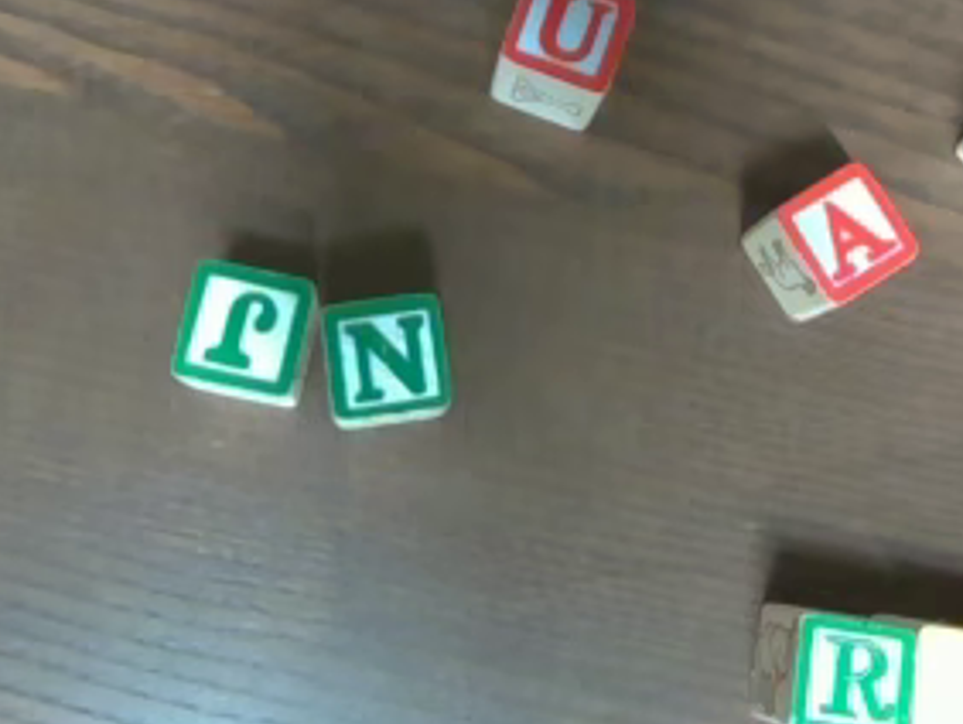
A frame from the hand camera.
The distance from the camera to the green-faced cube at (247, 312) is 27.3cm.
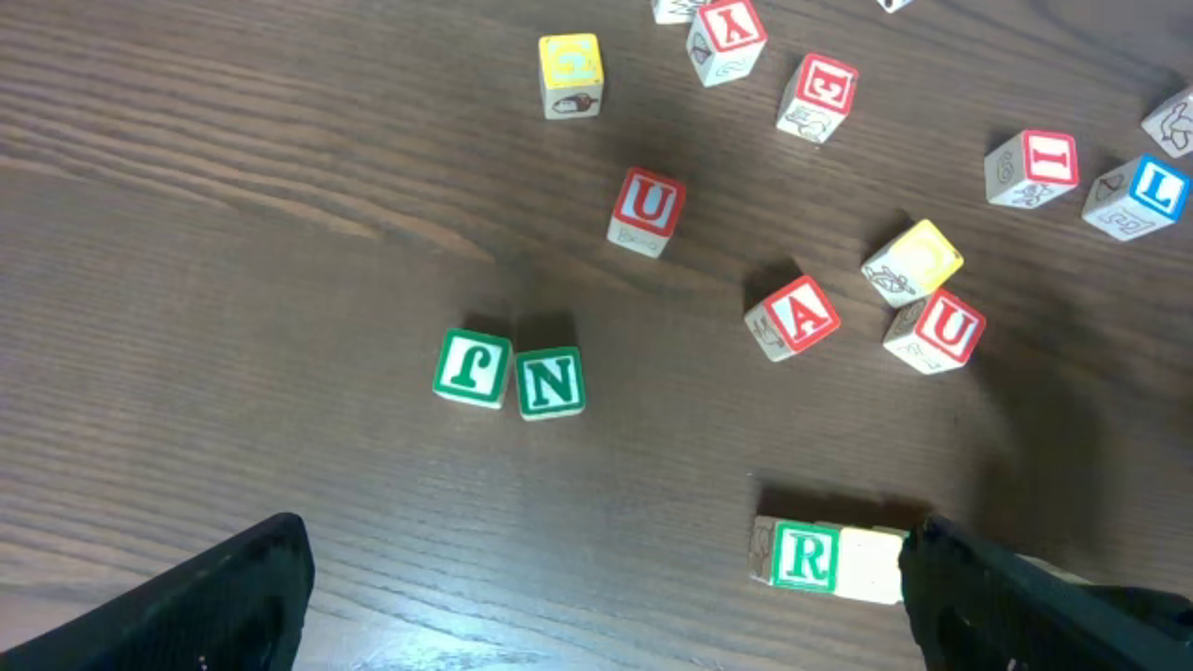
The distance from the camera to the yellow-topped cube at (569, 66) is 30.6cm.
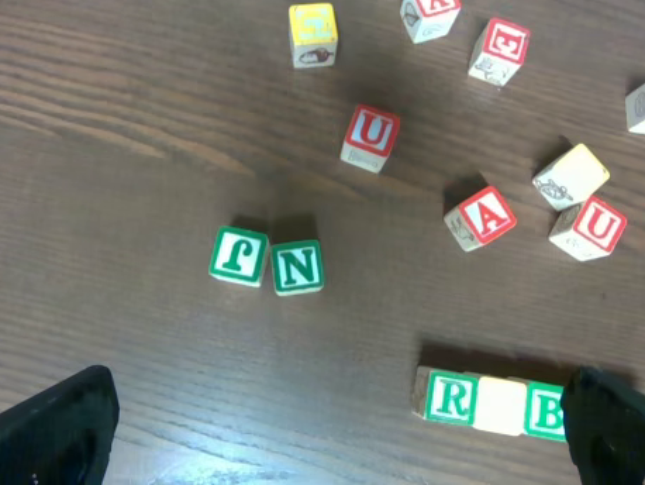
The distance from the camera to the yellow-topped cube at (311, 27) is 30.6cm.
